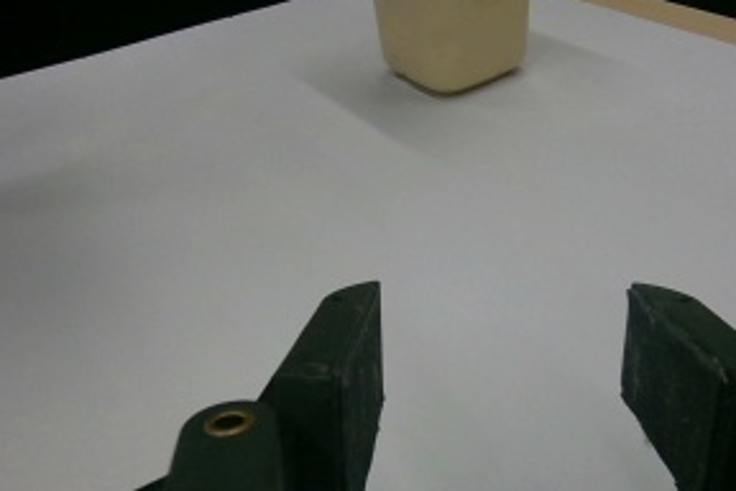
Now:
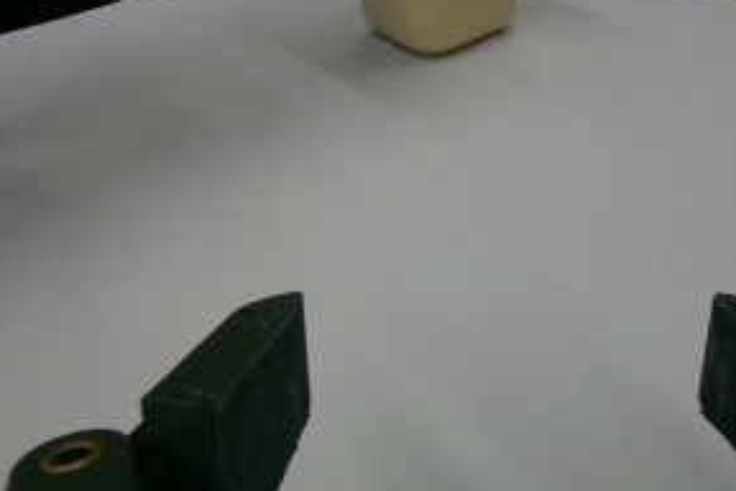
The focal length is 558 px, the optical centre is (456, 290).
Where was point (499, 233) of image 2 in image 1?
[502, 266]
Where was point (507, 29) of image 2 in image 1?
[518, 71]
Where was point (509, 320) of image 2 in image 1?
[507, 348]
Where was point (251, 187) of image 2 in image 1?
[274, 216]
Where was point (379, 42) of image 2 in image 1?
[397, 80]
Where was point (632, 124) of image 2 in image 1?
[632, 164]
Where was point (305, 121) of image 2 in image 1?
[326, 154]
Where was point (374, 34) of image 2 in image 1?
[392, 73]
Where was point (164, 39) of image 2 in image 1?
[198, 73]
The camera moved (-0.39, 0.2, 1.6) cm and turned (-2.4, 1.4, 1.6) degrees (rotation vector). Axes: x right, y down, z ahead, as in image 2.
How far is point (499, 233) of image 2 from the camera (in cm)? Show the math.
Match in image 1: (502, 266)
Lens distortion: small
Without the rotation = (502, 266) rotated by (2.4, -1.4, -1.6) degrees = (487, 242)
Disparity in x = 487 − 499 = -12 px
Pixels from centre = 487 − 456 = 31 px
Depth = (focal length × move right − pixels from centre × move ahead) ÷ disparity = (558 × (-0.39) − 31 × 1.6) ÷ (-12) = (-217.62 − 49.6) ÷ (-12) = -267.22 ÷ (-12) = 22.3 cm
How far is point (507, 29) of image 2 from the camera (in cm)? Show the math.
Match in image 1: (518, 71)
Lens distortion: small
Without the rotation = (518, 71) rotated by (2.4, -1.4, -1.6) degrees = (499, 43)
Disparity in y = 43 − 29 = 14 px
Pixels from centre = 43 − 290 = -247 px
Depth = (focal length × move down − pixels from centre × move ahead) ÷ disparity = (558 × 0.2 − (-247) × 1.6) ÷ 14 = (111.6 − (-395.2)) ÷ 14 = 506.8 ÷ 14 = 36.2 cm
